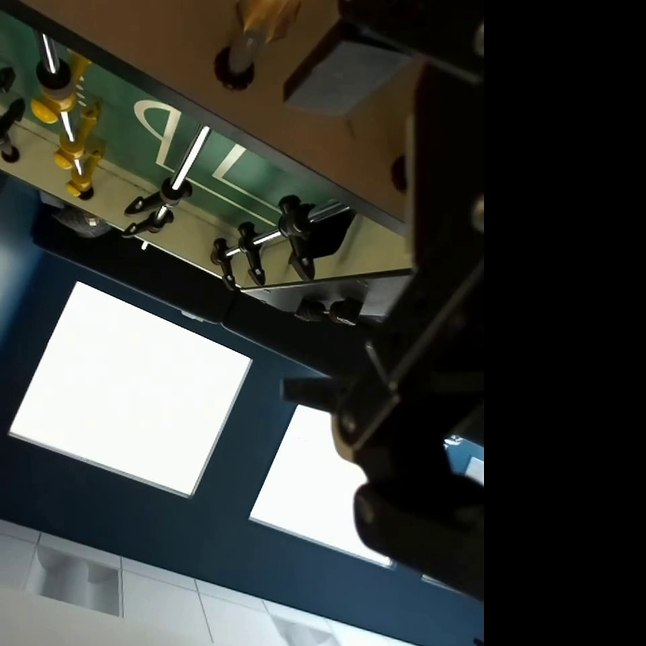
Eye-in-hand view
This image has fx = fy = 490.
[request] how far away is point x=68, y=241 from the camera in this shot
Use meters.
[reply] 3.13
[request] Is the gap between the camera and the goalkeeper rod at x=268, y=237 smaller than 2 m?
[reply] yes
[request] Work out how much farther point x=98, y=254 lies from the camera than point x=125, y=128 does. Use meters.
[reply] 2.36
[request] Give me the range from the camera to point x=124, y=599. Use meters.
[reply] 3.37
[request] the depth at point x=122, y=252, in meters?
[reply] 3.15
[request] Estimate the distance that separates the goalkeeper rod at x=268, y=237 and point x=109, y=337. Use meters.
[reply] 3.37
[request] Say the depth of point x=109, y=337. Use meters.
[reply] 3.91
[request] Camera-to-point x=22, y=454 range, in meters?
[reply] 3.77
